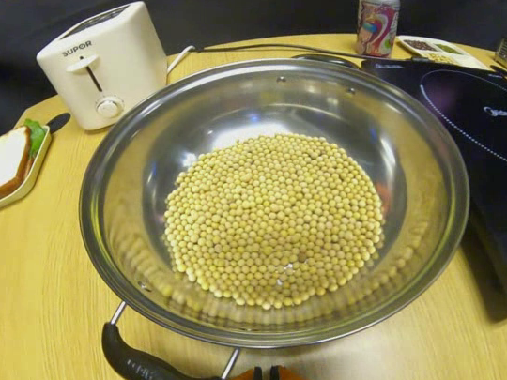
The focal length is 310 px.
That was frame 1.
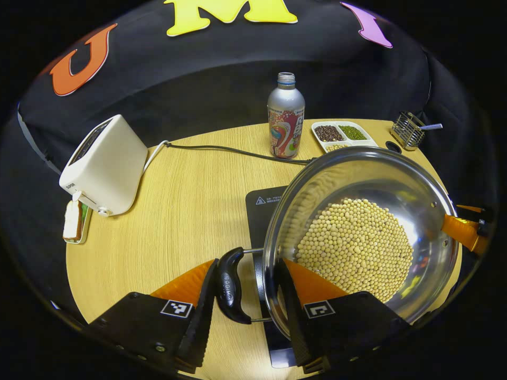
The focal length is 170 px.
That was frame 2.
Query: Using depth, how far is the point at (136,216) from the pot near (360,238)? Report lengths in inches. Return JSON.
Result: {"estimate_in": 5.0}
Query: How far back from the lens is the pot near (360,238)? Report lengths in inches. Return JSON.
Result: {"estimate_in": 2.3}
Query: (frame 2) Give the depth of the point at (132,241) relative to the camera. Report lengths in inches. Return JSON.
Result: {"estimate_in": 3.2}
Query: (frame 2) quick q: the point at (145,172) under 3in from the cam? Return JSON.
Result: {"estimate": false}
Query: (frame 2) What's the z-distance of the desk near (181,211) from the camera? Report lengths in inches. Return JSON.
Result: {"estimate_in": 3.5}
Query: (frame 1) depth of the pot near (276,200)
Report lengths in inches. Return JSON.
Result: {"estimate_in": 9.7}
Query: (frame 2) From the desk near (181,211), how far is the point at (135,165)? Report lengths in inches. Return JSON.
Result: {"estimate_in": 2.2}
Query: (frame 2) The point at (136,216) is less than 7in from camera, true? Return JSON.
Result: {"estimate": true}
